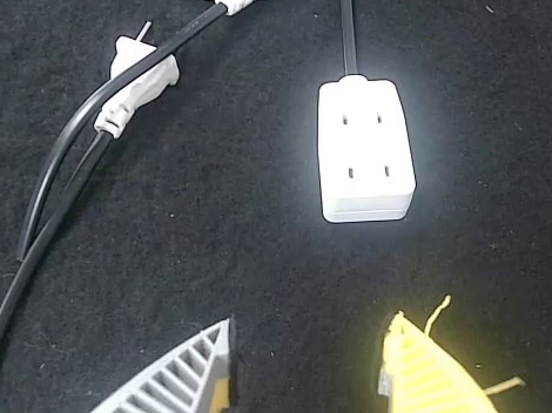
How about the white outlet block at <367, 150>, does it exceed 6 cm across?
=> No
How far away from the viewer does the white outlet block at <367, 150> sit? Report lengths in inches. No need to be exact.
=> 7 in
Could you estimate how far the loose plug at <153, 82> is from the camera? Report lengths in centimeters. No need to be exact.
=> 20 cm
